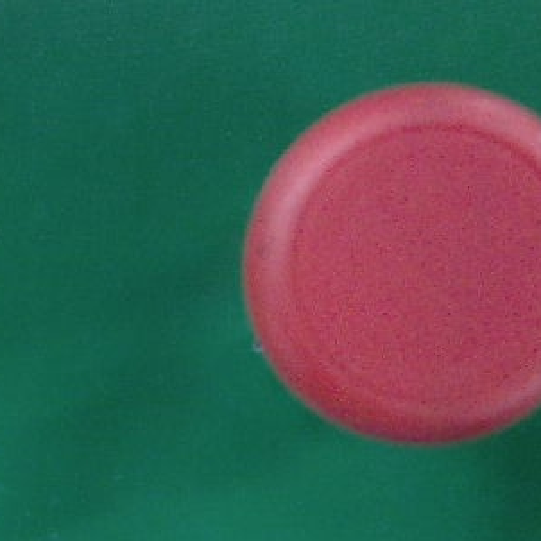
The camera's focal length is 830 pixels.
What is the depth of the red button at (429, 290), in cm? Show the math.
Physical size ≈ 5.7 cm
Endpoints: (429, 85), (429, 441)
Size in the image = 441 - 85 = 356 px
Distance = focal length · physical size / size in the image = 830 · 5.7 / 356 = 13.3 cm
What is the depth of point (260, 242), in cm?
13.8
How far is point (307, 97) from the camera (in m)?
0.155
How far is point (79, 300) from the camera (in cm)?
16.1
